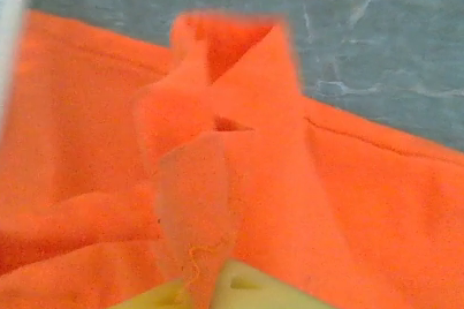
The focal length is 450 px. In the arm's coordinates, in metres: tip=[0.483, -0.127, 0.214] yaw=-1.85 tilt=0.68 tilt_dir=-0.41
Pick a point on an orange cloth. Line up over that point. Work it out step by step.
Orange cloth: at (381, 216)
Spot straight below the gripper: (179, 243)
Offset right in the image: about 0.134 m
Offset up in the image: about 0.015 m
Image right, in the arm's axes = (cos(yaw), sin(yaw)) = (cos(-1.85), sin(-1.85)) = (-0.276, -0.961)
Image up, in the arm's axes = (-sin(yaw), cos(yaw)) = (0.961, -0.276)
Move = offset right * image right + offset up * image up = 0.134 * (-0.276, -0.961) + 0.015 * (0.961, -0.276) = (-0.023, -0.133) m
Goal = tip + move = (0.483, -0.127) + (-0.023, -0.133) = (0.460, -0.260) m
Length of the move = sqrt((-0.023)^2 + (-0.133)^2) = 0.135 m
Lined up already (within 0.02 m)? 0.135 >= 0.02, so no
